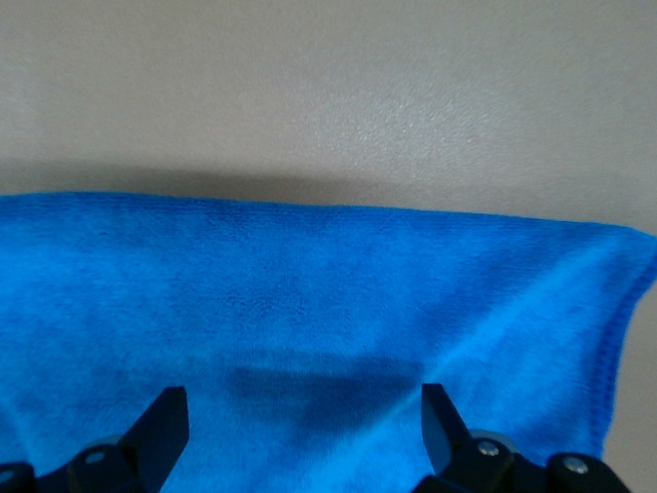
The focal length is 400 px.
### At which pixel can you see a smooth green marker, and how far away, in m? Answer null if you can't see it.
null

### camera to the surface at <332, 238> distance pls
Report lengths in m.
0.153

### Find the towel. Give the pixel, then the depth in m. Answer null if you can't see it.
<308, 298>, 0.157 metres

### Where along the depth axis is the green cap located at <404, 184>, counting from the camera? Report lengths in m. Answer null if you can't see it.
null

